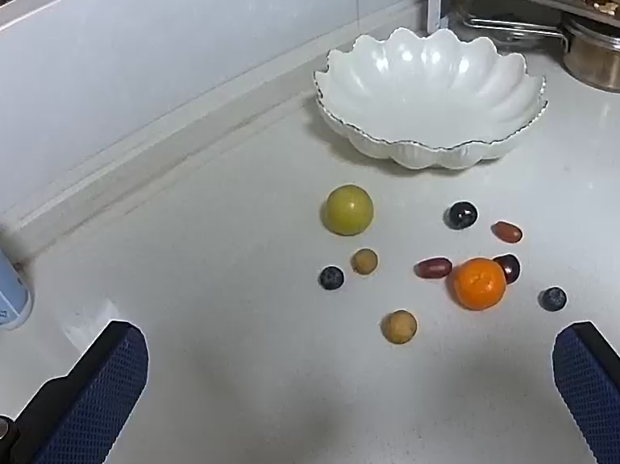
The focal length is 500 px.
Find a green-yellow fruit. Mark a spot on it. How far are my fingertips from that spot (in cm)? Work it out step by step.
Where the fingertips would meet: pixel (349, 312), depth ≈ 13.1 cm
Green-yellow fruit: pixel (348, 209), depth ≈ 46.7 cm
Ahead = object depth - fingertip depth = 46.7 - 13.1 = 33.6 cm
Right of the fingertips ≈ -0.1 cm
Down from the fingertips ≈ -1.0 cm
Total distance = sqrt(ahead^2 + right^2 + down^2) = sqrt(33.6^2 + (-0.1)^2 + (-1.0)^2) = 33.6 cm
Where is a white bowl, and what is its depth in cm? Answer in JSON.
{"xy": [438, 101], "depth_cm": 65.0}
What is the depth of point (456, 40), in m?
0.67
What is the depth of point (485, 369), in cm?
36.9
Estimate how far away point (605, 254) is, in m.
0.45
